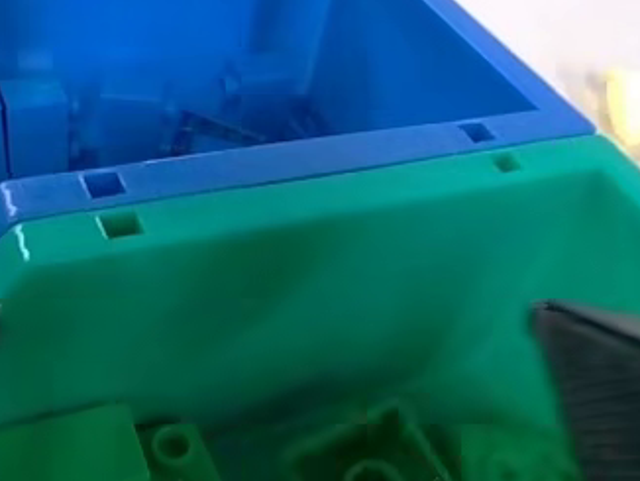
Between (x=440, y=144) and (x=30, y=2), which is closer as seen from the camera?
(x=440, y=144)

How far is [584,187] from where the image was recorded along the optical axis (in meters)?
0.19

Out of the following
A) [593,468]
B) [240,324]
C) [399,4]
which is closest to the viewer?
[593,468]

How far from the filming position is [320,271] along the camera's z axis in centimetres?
16.6

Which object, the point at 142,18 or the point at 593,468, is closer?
the point at 593,468

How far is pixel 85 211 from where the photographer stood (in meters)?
0.14

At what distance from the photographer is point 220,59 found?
0.857ft

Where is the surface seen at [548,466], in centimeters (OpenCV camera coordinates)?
(5.4, 5.4, 19.0)

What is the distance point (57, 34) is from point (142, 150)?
1.81 inches

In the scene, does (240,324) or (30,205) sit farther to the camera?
(240,324)

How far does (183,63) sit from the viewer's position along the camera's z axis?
0.26 meters

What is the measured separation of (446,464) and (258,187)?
8.6 cm

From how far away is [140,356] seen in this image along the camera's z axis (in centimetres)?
15.6

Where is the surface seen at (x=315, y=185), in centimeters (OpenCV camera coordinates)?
(-0.1, -1.1, 15.9)

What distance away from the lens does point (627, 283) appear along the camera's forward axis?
18.4 cm

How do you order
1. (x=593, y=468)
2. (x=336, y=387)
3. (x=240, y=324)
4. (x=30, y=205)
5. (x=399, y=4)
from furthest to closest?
(x=399, y=4)
(x=336, y=387)
(x=240, y=324)
(x=30, y=205)
(x=593, y=468)

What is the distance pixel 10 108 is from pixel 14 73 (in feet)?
0.04

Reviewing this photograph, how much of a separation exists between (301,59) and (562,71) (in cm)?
16.5

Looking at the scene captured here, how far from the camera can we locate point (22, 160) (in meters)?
0.23

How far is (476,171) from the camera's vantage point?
0.18 meters

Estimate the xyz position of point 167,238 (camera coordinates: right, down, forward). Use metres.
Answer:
(-0.028, 0.000, 0.139)

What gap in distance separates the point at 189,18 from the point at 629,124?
7.89 inches

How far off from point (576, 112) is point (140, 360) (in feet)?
0.40
